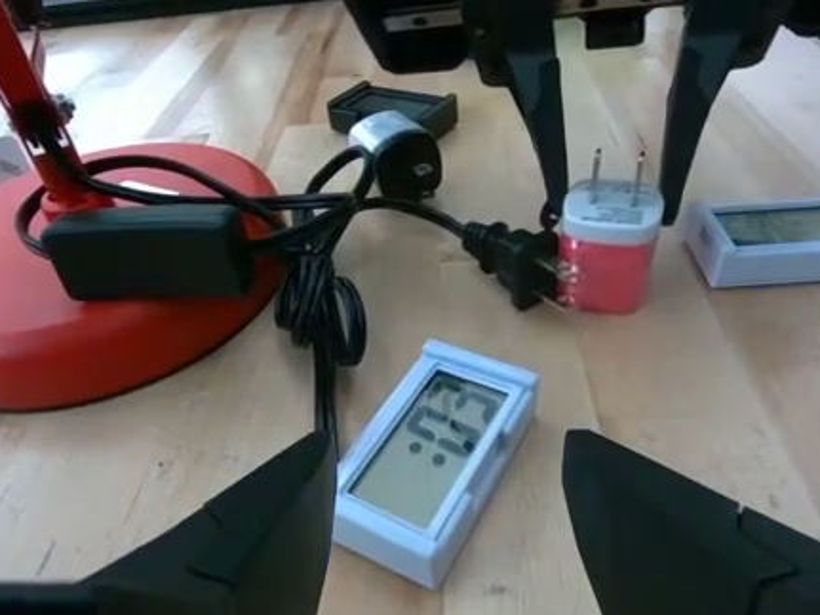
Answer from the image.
* **the white rectangular digital clock seen at 423,465_width:** 3.5 centimeters.
* **distance from the white rectangular digital clock seen at 423,465 to the pink charger seen at 613,206:** 10.3 centimeters.
* **nearer of the white rectangular digital clock seen at 423,465 and the pink charger:** The white rectangular digital clock.
